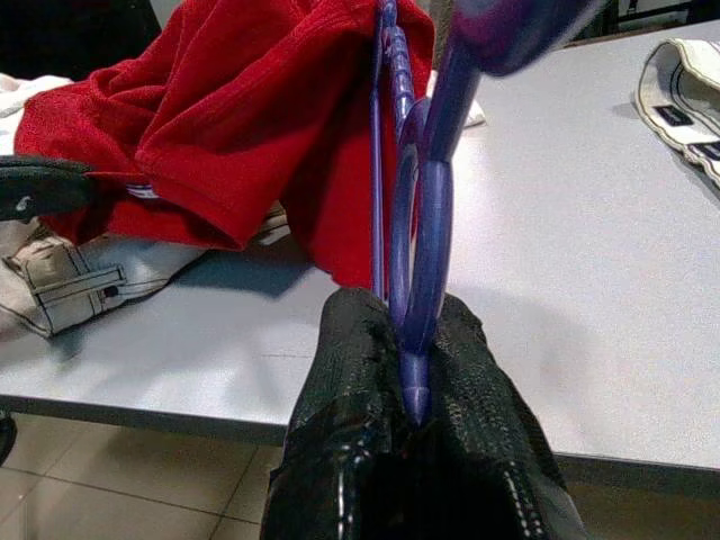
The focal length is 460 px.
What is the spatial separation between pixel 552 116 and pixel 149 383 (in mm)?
401

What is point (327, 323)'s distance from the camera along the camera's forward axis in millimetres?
78

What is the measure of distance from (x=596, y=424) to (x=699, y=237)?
0.135 metres

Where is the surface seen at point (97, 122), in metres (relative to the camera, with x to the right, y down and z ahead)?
(-0.155, -0.083, 0.263)

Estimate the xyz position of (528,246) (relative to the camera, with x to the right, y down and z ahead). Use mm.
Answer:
(97, -10, 263)

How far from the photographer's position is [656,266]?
0.739 feet

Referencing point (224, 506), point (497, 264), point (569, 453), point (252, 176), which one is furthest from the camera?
point (224, 506)

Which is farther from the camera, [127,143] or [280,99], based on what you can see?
[127,143]

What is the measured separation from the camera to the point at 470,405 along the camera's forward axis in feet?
0.198

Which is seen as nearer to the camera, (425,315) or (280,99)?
(425,315)

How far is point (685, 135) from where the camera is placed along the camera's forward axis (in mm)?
327

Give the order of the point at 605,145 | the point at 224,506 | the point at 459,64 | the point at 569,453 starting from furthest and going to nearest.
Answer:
the point at 224,506
the point at 605,145
the point at 569,453
the point at 459,64

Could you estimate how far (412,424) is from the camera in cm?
6.3

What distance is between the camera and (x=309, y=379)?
2.63 inches

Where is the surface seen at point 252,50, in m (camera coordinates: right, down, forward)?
(-0.047, -0.092, 0.195)

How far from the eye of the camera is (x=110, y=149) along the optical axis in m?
0.255

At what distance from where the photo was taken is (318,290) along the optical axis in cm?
26.7

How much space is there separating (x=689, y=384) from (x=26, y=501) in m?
1.400

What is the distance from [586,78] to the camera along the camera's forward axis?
491mm

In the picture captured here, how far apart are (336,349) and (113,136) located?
25.4 centimetres

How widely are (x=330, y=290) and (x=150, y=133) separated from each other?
0.407ft

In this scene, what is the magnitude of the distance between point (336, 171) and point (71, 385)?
0.621 ft

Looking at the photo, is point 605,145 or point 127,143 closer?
point 127,143
